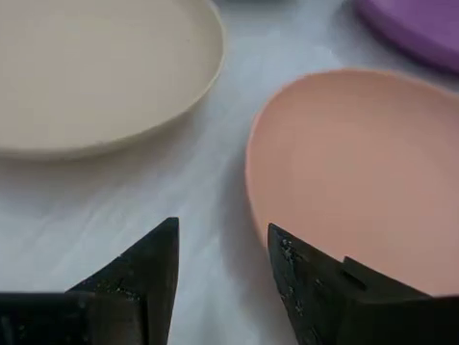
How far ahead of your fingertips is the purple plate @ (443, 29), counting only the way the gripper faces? Approx. 237 millimeters.
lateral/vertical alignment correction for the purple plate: 238 millimeters right and 83 millimeters up, then it's aligned.
